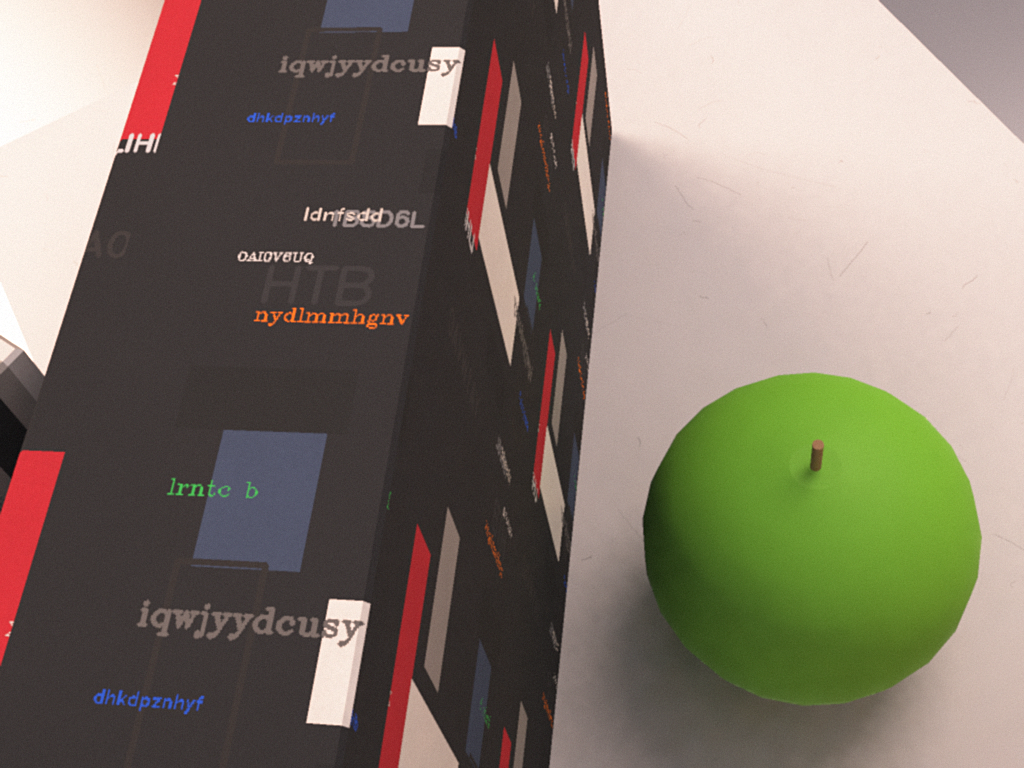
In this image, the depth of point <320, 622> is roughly 19 cm.
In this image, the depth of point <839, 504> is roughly 32 cm.
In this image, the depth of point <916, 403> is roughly 41 cm.
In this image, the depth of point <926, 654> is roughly 33 cm.
